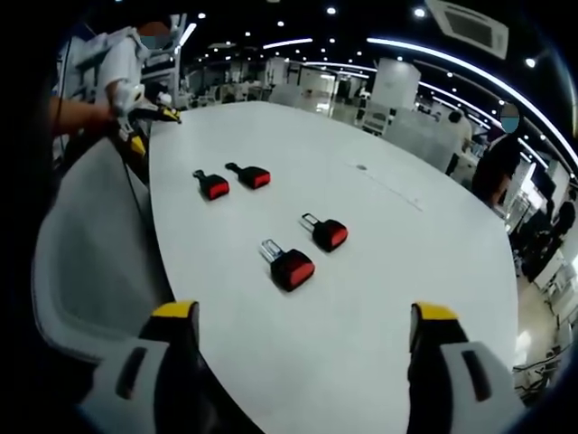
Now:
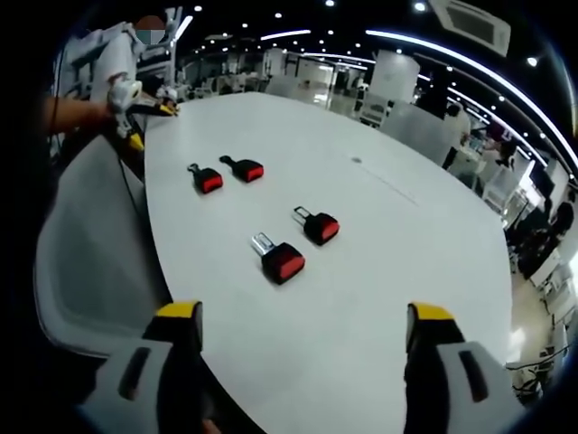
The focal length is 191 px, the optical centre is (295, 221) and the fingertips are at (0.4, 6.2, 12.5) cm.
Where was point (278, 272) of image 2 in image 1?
[288, 278]
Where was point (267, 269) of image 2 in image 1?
[276, 276]
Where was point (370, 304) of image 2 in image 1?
[379, 309]
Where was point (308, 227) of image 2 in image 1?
[316, 234]
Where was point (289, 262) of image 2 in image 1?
[299, 269]
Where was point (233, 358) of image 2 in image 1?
[240, 367]
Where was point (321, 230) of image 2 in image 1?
[330, 236]
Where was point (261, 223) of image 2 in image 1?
[268, 230]
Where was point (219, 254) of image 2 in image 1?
[227, 260]
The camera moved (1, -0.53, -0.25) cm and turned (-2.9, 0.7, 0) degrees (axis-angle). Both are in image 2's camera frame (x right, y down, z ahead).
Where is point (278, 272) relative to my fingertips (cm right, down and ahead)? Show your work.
In image 1: (288, 278)
Lens distortion: small
Corrected for the turn = (288, 278) rotated by (2.9, -0.7, 0) degrees = (286, 268)
Shift in x = 286 - 278 = 8 px, too small to triangulate
Depth ≈ 24.7 cm
Right of the camera ≈ -2.2 cm
Down from the camera ≈ 6.8 cm
Offset = (right, down, depth) - fingertips = (-2.2, 6.8, 24.7) - (0.4, 6.2, 12.5) = (-2.6, 0.6, 12.2) cm
Between the fingers? no
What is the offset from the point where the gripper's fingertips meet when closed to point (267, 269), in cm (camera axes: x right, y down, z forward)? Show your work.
In image 1: (276, 276)
Lens distortion: small
Corrected for the turn = (276, 276) rotated by (2.9, -0.7, 0) degrees = (274, 266)
Shift in x = 274 - 267 = 7 px, too small to triangulate
Depth ≈ 26.3 cm
Right of the camera ≈ -3.9 cm
Down from the camera ≈ 6.9 cm
Offset = (right, down, depth) - fingertips = (-3.9, 6.9, 26.3) - (0.4, 6.2, 12.5) = (-4.3, 0.7, 13.8) cm
Between the fingers? no
